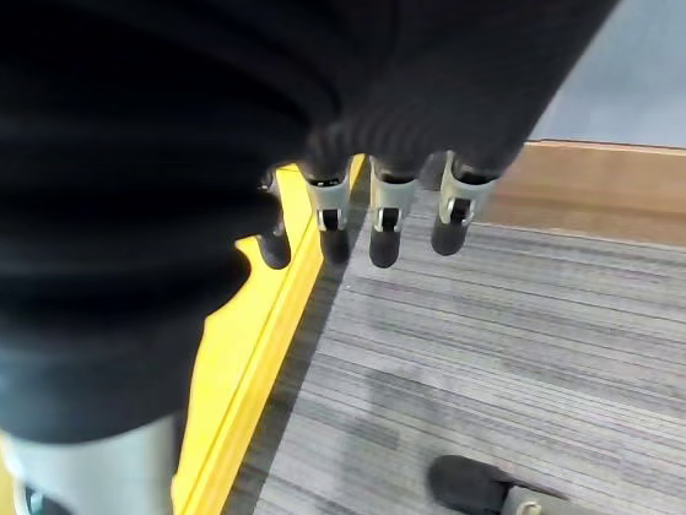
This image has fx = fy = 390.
1. Point (166, 233) is less than 130 millimeters from camera, true?
yes
2. Report the depth value at point (219, 288). Answer in millimetres.
71 millimeters
3. How far does the camera sit from point (176, 258) (millimetres)?
61 millimeters
4. Need the closer of point (503, 77) and point (253, 511) to the camera.
point (503, 77)
